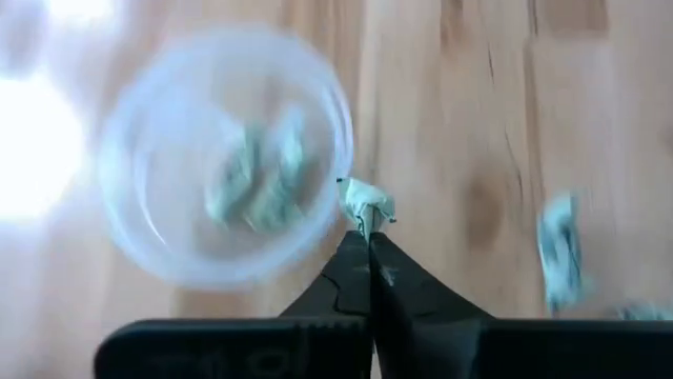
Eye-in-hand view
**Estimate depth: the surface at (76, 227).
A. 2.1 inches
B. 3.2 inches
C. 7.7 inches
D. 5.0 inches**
C

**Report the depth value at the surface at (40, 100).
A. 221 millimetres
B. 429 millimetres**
A

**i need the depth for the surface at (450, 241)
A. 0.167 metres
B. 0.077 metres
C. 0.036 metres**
A

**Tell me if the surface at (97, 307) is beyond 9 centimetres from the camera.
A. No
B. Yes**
B

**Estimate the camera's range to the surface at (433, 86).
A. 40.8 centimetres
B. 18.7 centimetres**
B

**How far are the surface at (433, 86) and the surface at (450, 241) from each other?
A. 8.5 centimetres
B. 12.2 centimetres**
A

